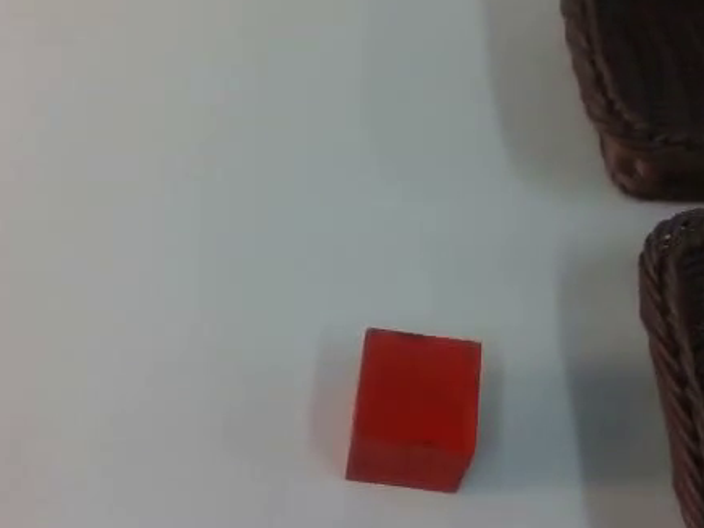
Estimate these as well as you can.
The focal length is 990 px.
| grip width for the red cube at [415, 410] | 4.9 centimetres |
